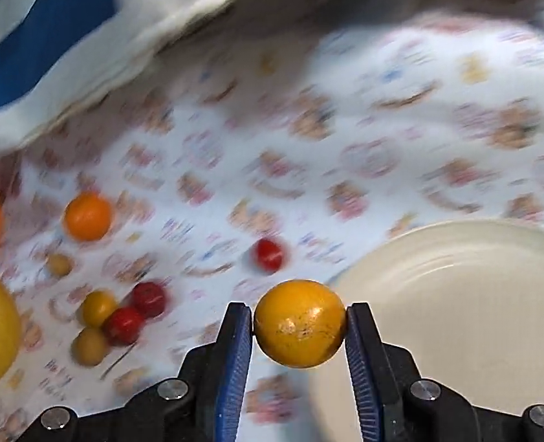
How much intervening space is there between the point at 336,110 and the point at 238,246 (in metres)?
0.131

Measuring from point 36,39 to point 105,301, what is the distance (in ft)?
0.697

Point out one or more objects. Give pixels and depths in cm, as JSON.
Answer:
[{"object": "lone red cherry tomato", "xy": [268, 254], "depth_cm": 27.1}, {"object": "small yellow-orange fruit", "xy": [300, 323], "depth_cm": 11.1}, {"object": "cream plate", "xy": [525, 338], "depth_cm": 17.9}]

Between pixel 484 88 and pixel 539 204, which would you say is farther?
pixel 539 204

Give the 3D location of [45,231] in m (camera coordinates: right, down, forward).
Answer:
(-0.261, 0.013, 0.403)

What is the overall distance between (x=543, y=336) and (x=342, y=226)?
16.5cm

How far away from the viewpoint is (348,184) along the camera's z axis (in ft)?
0.917

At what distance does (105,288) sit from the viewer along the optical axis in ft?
0.974

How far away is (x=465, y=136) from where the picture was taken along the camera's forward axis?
221 millimetres

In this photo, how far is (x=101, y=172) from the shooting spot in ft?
1.186

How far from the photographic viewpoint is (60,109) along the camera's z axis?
27.3 centimetres

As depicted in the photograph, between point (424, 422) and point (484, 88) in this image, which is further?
point (484, 88)

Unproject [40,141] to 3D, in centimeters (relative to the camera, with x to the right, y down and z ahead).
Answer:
(-25.4, -8.4, 37.5)

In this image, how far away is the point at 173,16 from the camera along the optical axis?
16.1 centimetres

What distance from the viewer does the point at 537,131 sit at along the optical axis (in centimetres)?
19.9

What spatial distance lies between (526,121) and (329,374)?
18.5cm

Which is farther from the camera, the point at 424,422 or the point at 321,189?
the point at 321,189

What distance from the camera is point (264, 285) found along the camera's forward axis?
0.886 feet
